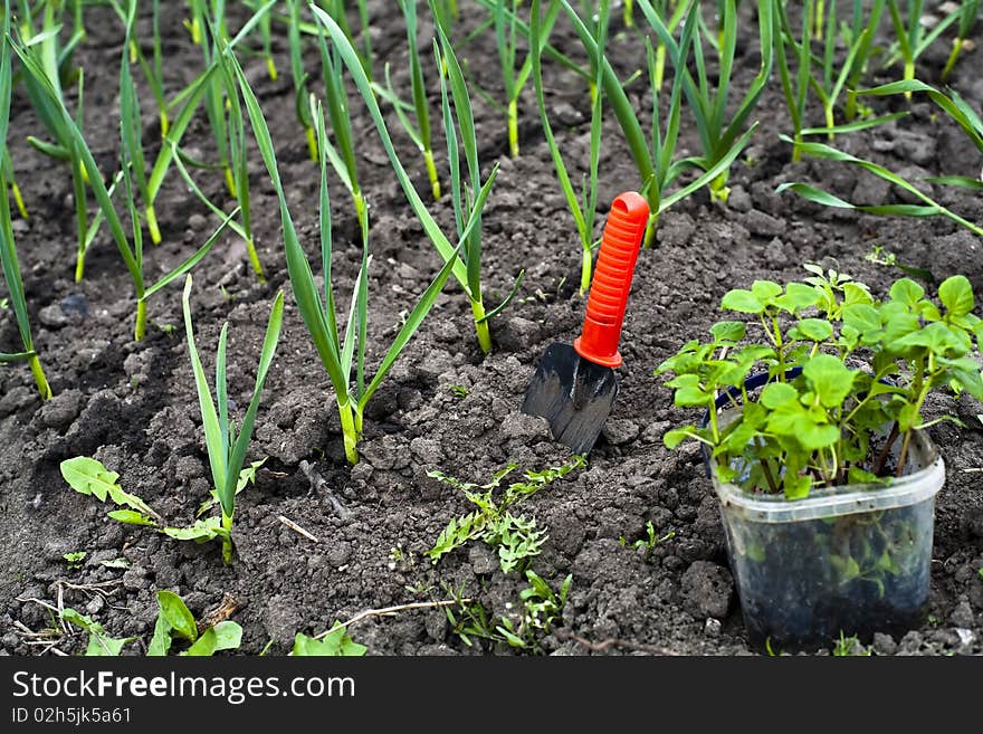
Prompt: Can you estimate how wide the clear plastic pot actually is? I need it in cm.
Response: about 13 cm

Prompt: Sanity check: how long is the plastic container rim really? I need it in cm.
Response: about 14 cm

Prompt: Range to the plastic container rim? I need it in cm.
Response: about 105 cm

